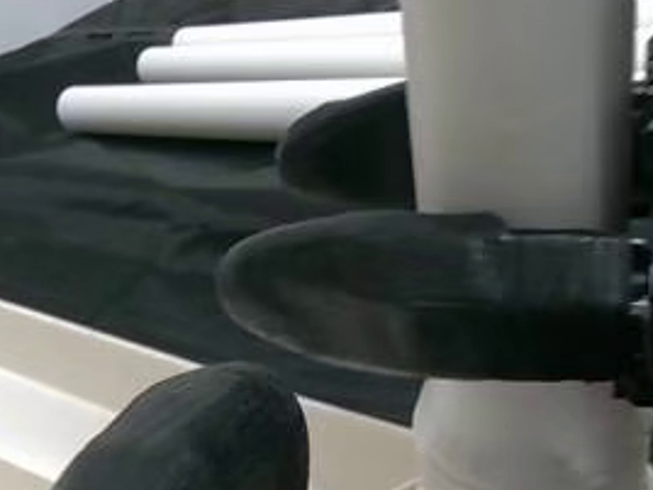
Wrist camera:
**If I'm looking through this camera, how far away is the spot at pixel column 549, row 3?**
5.2 inches

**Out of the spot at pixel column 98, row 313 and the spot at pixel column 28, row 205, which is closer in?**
the spot at pixel column 98, row 313

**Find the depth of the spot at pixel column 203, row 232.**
15.8 inches

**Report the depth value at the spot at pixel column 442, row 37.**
5.5 inches

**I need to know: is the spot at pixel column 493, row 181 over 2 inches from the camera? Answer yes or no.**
yes

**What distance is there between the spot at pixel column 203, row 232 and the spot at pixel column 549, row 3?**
11.1 inches

